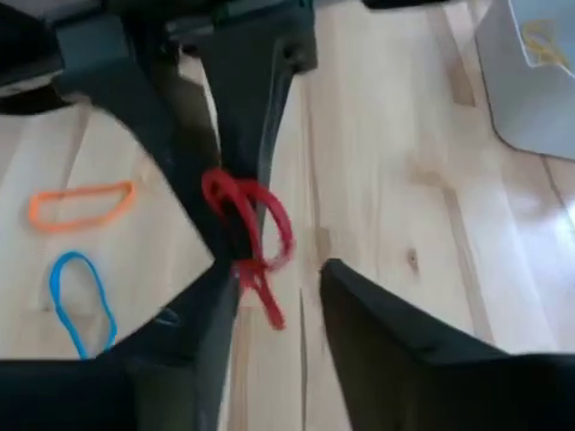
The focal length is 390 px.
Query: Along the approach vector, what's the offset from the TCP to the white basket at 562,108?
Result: Approx. 21.1 cm
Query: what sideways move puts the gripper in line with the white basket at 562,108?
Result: Right 23.3 cm
